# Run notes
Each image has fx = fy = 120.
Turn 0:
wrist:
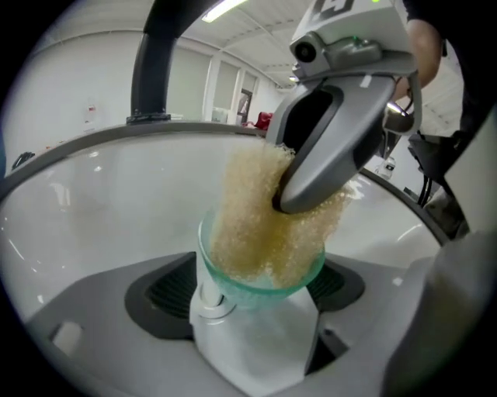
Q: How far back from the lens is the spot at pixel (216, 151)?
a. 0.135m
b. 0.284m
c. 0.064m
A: a.
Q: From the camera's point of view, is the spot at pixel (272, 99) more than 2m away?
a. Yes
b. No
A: a.
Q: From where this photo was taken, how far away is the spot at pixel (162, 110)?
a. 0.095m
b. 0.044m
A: a.
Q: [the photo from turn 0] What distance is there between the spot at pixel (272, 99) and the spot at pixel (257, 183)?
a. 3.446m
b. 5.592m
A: b.
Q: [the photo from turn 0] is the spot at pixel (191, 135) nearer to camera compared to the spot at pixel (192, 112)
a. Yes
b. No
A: a.
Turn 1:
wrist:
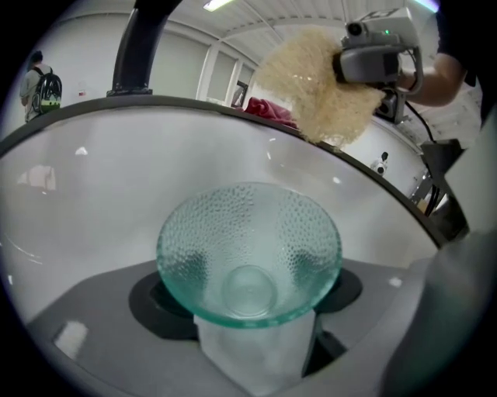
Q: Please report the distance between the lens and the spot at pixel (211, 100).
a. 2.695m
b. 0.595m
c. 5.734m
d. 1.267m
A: a.
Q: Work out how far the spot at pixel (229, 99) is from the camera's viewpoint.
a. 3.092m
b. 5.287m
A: a.
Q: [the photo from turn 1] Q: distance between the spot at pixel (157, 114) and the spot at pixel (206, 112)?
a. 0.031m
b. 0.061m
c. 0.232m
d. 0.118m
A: b.
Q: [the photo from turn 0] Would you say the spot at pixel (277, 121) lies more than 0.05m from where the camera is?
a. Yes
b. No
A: a.
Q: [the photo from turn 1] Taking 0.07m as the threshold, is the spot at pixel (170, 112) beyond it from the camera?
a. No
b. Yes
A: b.
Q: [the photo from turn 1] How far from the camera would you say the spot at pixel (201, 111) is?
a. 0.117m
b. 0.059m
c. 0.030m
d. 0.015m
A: a.
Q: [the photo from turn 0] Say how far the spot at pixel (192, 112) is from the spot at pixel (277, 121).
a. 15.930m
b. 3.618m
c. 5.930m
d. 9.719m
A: b.
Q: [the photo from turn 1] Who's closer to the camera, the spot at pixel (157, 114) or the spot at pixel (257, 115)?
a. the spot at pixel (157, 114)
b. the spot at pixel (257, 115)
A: a.
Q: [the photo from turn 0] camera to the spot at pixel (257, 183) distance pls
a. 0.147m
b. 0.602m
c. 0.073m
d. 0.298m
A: c.
